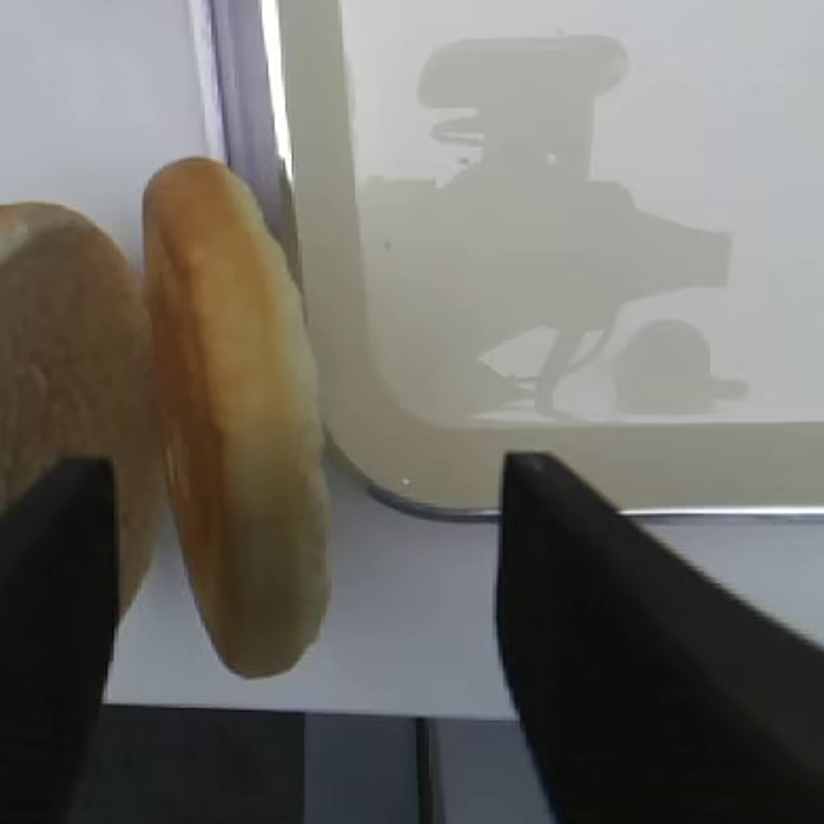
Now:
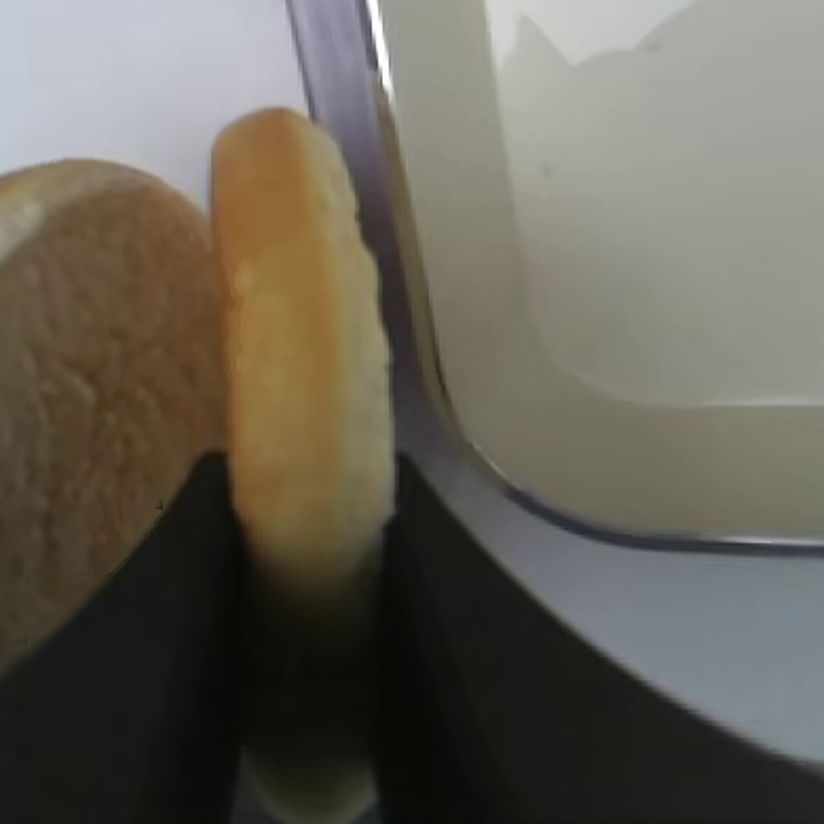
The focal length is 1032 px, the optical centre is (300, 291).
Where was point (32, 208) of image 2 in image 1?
[22, 228]
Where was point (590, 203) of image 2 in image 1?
[416, 270]
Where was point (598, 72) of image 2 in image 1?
[425, 176]
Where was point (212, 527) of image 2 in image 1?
on the gripper
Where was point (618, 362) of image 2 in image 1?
[432, 391]
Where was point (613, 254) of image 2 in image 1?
[431, 309]
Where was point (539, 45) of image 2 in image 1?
[385, 154]
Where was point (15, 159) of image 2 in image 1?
out of view
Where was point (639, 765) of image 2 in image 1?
on the gripper
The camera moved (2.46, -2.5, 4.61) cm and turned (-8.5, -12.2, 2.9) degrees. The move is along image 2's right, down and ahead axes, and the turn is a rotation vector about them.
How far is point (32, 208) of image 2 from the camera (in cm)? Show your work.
Match in image 1: (22, 228)
Lens distortion: small
Corrected for the turn = (22, 228) rotated by (8.5, 12.2, -2.9) degrees = (239, 85)
Disparity in x = 239 - 32 = 207 px
Pixels from centre = 239 - 300 = -61 px
Depth = (focal length × move right - pixels from centre × move ahead) / disparity = (1032 × 2.46 - (-61) × 4.61) / 207 = (2538.72 - (-281.21)) / 207 = 2819.93 / 207 = 13.6 cm
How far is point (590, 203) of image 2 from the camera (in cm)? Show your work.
Match in image 1: (416, 270)
Lens distortion: small
Corrected for the turn = (416, 270) rotated by (8.5, 12.2, -2.9) degrees = (646, 98)
Disparity in y = 98 - 203 = -105 px
Pixels from centre = 98 - 291 = -193 px
Depth = (focal length × move down - pixels from centre × move ahead) / disparity = (1032 × (-2.5) - (-193) × 4.61) / (-105) = (-2580 - (-889.73)) / (-105) = -1690.27 / (-105) = 16.1 cm
